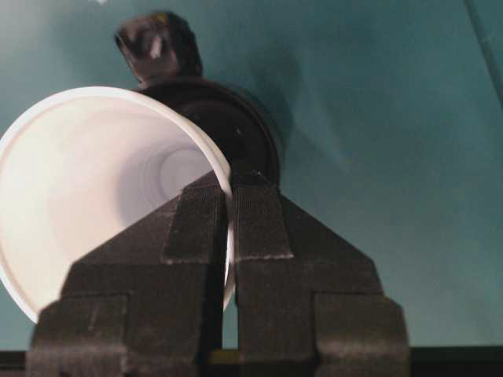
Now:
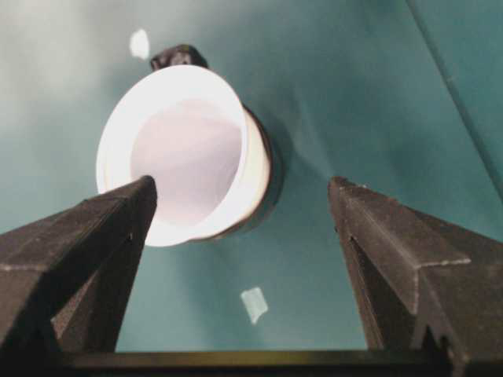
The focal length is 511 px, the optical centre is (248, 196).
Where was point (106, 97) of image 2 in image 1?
[54, 51]
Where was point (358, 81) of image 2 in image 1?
[375, 39]
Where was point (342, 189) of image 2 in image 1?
on the gripper
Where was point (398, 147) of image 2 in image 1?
[417, 123]
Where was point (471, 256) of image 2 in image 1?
on the gripper
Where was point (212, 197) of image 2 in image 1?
hidden
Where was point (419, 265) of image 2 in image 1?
on the gripper
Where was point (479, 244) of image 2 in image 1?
on the gripper
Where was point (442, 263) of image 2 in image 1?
on the gripper
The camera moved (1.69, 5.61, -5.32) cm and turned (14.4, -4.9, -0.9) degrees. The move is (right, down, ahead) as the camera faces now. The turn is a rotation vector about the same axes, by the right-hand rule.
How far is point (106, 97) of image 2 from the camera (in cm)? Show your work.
Match in image 1: (54, 51)
Lens distortion: small
With the camera's turn undone = (54, 51) rotated by (-14.4, 4.9, 0.9) degrees = (110, 183)
Disparity in y = 183 − 97 = 86 px
Pixels from centre = 183 − 196 = -13 px
Depth = (focal length × move down − pixels from centre × move ahead) ÷ disparity = (511 × 5.61 − (-13) × (-5.32)) ÷ 86 = (2866.71 − 69.16) ÷ 86 = 2797.55 ÷ 86 = 32.5 cm
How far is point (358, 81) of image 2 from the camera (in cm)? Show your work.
Match in image 1: (375, 39)
Lens distortion: small
With the camera's turn undone = (375, 39) rotated by (-14.4, 4.9, 0.9) degrees = (418, 172)
Disparity in y = 172 − 81 = 91 px
Pixels from centre = 172 − 196 = -24 px
Depth = (focal length × move down − pixels from centre × move ahead) ÷ disparity = (511 × 5.61 − (-24) × (-5.32)) ÷ 91 = (2866.71 − 127.68) ÷ 91 = 2739.03 ÷ 91 = 30.1 cm
